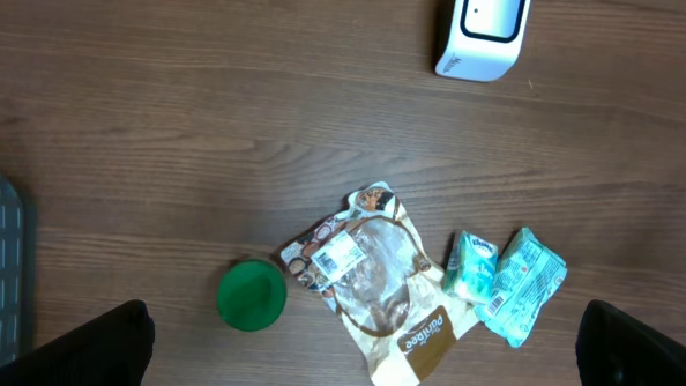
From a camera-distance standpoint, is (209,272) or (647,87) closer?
(209,272)

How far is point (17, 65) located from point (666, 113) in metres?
0.842

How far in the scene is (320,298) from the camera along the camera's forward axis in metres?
0.444

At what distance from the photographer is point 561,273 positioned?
0.455 meters

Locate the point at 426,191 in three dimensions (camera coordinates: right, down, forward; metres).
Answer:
(0.105, -0.002, 0.473)

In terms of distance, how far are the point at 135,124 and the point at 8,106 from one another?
13.7 centimetres

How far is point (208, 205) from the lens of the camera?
0.436 m

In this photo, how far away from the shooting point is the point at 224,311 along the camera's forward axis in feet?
1.156

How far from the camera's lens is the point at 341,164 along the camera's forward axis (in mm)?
462

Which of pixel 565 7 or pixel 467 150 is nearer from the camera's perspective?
pixel 467 150

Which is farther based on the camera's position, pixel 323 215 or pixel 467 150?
pixel 467 150

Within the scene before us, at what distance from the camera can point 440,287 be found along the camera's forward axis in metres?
0.440

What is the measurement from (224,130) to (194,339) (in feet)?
0.797

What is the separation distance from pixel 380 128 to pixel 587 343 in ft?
1.309

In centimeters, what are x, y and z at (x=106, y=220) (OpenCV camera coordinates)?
(-26.7, 3.1, 42.0)

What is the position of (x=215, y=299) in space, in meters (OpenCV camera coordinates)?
(-0.146, 0.122, 0.429)

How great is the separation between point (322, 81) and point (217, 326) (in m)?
0.317

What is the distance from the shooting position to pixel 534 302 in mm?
455

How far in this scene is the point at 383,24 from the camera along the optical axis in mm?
485

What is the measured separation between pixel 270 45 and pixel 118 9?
183 millimetres

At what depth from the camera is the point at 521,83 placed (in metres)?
0.505
